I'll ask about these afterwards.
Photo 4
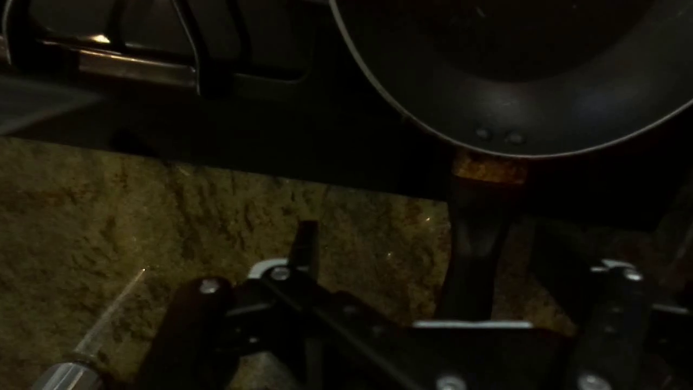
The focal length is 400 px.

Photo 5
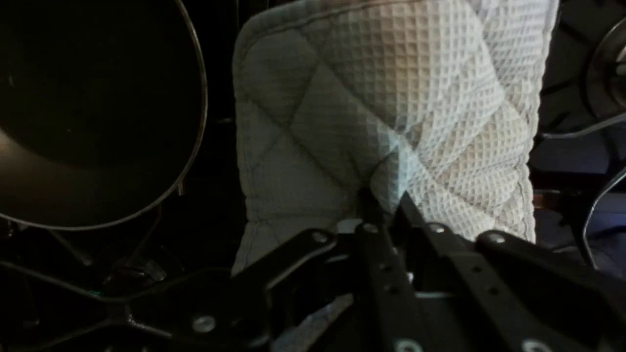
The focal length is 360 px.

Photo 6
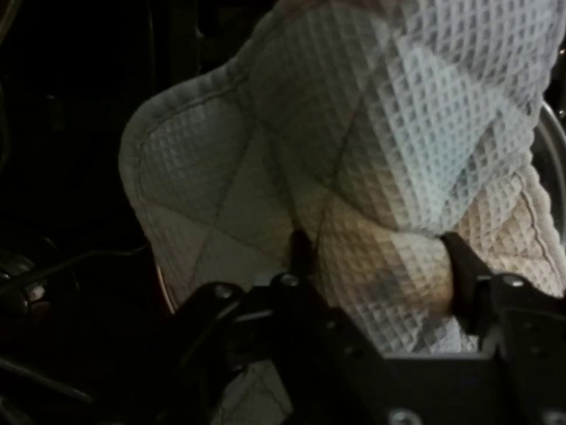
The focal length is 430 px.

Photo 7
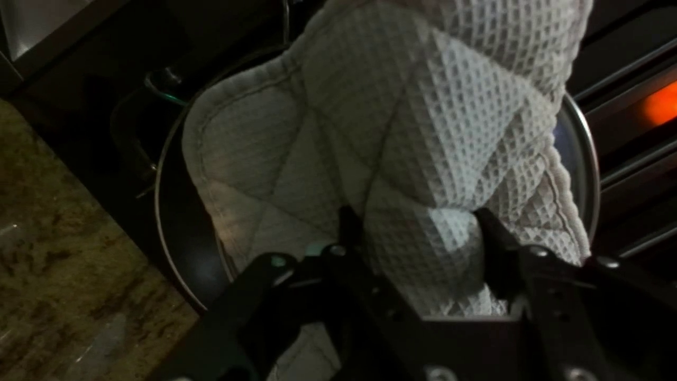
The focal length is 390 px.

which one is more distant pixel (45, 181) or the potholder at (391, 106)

pixel (45, 181)

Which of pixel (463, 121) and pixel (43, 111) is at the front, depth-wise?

pixel (463, 121)

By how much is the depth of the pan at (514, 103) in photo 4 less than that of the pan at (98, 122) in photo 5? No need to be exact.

5 centimetres

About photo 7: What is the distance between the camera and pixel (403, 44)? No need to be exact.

approx. 12 centimetres

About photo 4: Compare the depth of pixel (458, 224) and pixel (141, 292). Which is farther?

pixel (141, 292)

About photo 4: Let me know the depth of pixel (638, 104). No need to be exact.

approx. 19 centimetres

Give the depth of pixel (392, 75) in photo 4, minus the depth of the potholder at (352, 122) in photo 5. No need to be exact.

3 centimetres

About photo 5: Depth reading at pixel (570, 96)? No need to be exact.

approx. 35 centimetres

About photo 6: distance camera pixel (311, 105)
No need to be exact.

approx. 13 centimetres

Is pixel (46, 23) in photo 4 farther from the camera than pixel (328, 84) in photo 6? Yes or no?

yes

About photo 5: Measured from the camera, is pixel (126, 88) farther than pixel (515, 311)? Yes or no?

yes

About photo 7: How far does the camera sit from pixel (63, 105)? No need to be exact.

approx. 30 centimetres

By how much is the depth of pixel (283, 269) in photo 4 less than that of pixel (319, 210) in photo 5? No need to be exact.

5 centimetres

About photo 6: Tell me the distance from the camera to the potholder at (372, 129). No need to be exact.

approx. 13 centimetres

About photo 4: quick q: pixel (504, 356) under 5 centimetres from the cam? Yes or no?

no

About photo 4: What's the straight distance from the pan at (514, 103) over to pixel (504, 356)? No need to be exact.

approx. 16 centimetres

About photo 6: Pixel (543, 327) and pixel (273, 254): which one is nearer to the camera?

pixel (543, 327)

